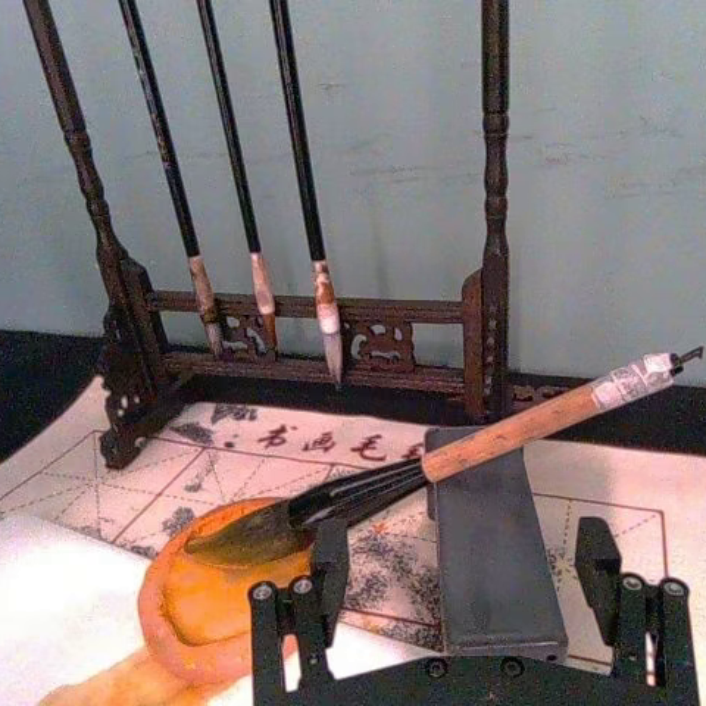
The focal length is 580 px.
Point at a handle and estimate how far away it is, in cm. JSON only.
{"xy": [647, 375], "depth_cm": 22.6}
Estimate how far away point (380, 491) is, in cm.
28.7
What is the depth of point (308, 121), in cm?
42.7
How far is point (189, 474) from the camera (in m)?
0.384
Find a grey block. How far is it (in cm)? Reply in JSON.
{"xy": [500, 606], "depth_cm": 20.8}
